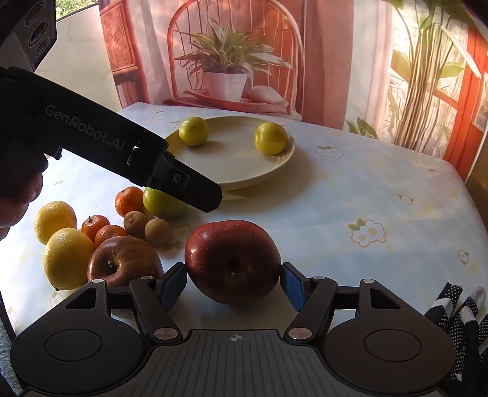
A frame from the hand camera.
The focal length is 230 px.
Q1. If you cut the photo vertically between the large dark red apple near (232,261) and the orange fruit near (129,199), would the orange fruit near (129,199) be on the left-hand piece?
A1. Yes

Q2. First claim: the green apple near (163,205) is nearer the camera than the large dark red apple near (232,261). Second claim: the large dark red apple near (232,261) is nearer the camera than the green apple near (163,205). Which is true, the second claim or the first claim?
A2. The second claim

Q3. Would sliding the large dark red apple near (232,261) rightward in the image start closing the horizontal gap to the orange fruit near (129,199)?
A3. No

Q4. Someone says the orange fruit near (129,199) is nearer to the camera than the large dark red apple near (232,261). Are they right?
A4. No

